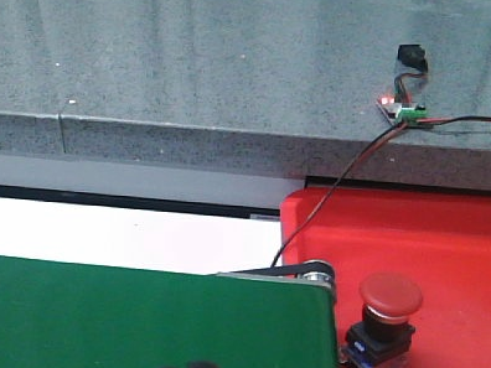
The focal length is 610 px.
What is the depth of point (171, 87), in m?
0.57
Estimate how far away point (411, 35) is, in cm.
69.4
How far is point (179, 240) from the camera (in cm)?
55.0
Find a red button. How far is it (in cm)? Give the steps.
Pixel: (388, 293)
Opposite edges: (361, 295), (422, 295)
Span in the image = 422 - 361 = 61 px
Physical span ≈ 3.6 cm
Depth = focal length * physical span / span in the image = 610 * 3.6 / 61 = 36.0 cm
